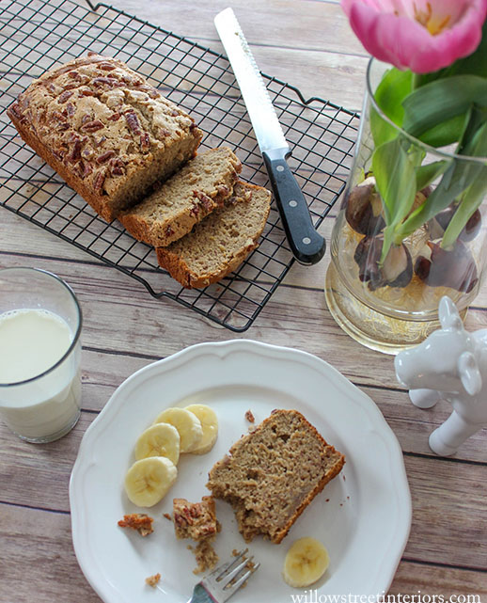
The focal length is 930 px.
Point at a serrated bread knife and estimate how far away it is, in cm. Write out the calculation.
Location: (271, 142)
Edge pixels: (224, 10), (312, 262)
Size in the image = sqrt((312 - 224)^2 + (262 - 10)^2) = 267 px
Actual size: about 22.6 cm
Depth = focal length * actual size / size in the image = 930 * 22.6 / 267 = 78.7 cm
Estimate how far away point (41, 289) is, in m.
0.652
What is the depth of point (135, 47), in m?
0.890
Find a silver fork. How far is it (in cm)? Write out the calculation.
Location: (224, 580)
Edge pixels: (188, 602), (252, 558)
Size in the image = sqrt((252 - 188)^2 + (602 - 558)^2) = 78 px
Actual size: about 5.1 cm
Depth = focal length * actual size / size in the image = 930 * 5.1 / 78 = 60.8 cm
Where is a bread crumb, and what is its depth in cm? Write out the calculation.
Location: (197, 529)
Edge pixels: (185, 499), (209, 568)
Size in the image = sqrt((209 - 185)^2 + (568 - 499)^2) = 73 px
Actual size: about 4.9 cm
Depth = focal length * actual size / size in the image = 930 * 4.9 / 73 = 62.4 cm
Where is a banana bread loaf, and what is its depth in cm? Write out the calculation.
Location: (103, 130)
Edge pixels: (23, 92), (179, 166)
Size in the image = sqrt((179 - 23)^2 + (166 - 92)^2) = 173 px
Actual size: about 13.8 cm
Depth = focal length * actual size / size in the image = 930 * 13.8 / 173 = 74.2 cm
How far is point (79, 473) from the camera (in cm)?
63.4
